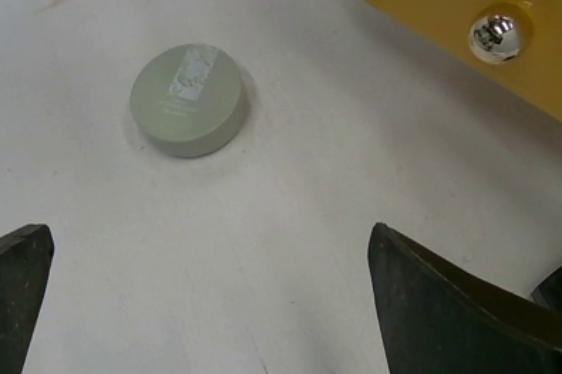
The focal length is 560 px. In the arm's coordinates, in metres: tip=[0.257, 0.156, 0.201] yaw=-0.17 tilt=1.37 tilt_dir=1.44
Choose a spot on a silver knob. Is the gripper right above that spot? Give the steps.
Silver knob: pixel (502, 31)
Spot straight below the gripper: (281, 357)
Offset right in the picture ≈ 0.102 m
Offset up in the picture ≈ 0.092 m
Picture right, in the arm's axes = (cos(yaw), sin(yaw)) = (cos(-0.17), sin(-0.17)) = (0.986, -0.169)
Picture up, in the arm's axes = (-sin(yaw), cos(yaw)) = (0.169, 0.986)
Move = offset right * picture right + offset up * picture up = 0.102 * (0.986, -0.169) + 0.092 * (0.169, 0.986) = (0.116, 0.073) m
Goal = tip + move = (0.257, 0.156) + (0.116, 0.073) = (0.373, 0.229) m
Length of the move = sqrt(0.116^2 + 0.073^2) = 0.137 m
Lined up (within 0.02 m)? 0.137 >= 0.02, so no
